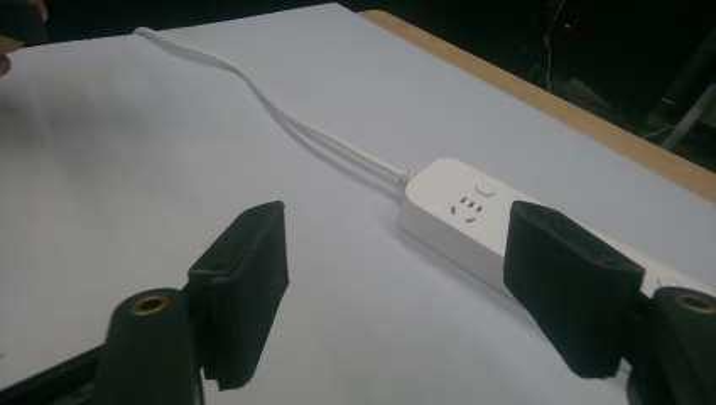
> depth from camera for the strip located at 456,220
24.5 cm.
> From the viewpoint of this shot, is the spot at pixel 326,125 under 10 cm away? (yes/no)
No.
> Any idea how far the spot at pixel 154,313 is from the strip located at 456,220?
21.0 cm.
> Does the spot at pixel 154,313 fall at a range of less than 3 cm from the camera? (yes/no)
No.
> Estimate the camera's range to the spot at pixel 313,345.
20.8 cm.
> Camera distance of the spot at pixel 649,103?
147.2 cm.
